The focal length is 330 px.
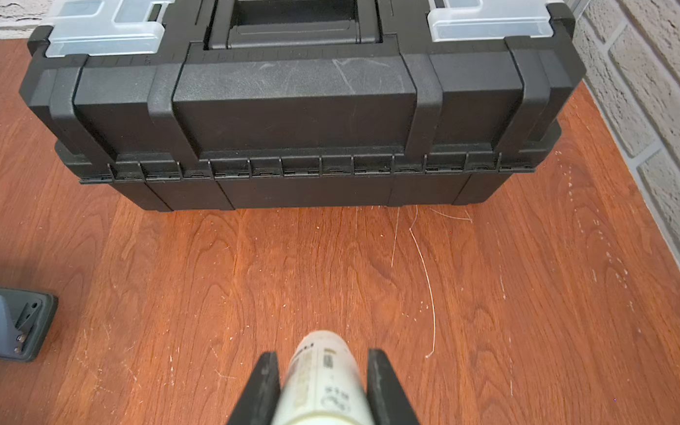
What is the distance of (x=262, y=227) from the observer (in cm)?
35.5

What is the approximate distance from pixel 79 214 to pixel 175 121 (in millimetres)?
237

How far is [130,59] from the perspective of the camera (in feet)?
0.70

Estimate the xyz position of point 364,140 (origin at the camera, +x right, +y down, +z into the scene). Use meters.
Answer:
(0.018, -0.053, 0.253)

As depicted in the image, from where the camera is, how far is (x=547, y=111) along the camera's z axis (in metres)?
0.23

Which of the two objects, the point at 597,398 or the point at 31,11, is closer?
the point at 597,398

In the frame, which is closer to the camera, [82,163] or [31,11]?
[82,163]

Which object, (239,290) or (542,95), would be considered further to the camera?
(239,290)

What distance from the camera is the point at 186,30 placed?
8.72 inches

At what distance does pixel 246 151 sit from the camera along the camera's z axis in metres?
0.26

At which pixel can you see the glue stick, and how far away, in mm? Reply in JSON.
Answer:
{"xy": [325, 399], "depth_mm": 67}

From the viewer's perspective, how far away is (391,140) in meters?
0.25

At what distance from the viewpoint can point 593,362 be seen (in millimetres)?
306

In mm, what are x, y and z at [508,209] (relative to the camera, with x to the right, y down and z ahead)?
(180, -5, 363)

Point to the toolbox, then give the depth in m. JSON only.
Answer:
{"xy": [295, 99], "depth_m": 0.215}

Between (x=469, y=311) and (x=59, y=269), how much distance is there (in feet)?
1.37

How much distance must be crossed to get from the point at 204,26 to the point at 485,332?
1.095ft

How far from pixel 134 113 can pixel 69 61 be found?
53mm

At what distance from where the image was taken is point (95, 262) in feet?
1.12
